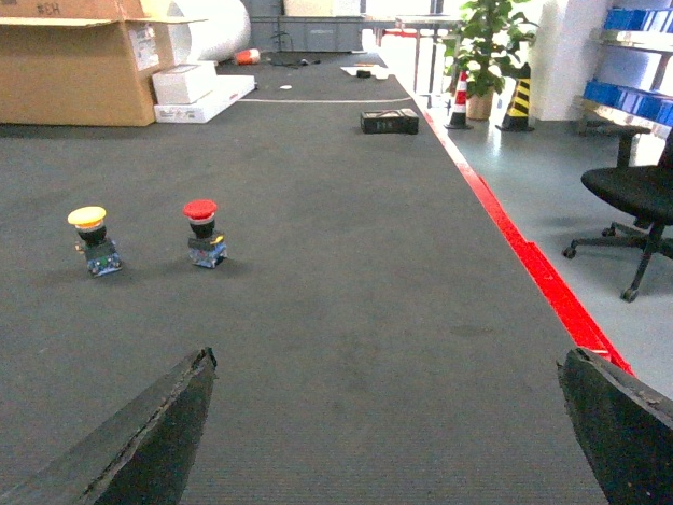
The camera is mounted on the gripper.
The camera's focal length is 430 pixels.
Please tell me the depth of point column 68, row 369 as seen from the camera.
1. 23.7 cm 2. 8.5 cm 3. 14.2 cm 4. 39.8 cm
4

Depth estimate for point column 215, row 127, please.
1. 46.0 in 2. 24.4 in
1

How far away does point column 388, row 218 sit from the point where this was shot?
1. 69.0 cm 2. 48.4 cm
1

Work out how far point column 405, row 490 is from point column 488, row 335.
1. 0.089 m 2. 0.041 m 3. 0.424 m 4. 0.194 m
4

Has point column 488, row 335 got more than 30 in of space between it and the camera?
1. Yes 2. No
2

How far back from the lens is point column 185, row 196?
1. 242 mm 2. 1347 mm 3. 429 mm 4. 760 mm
4

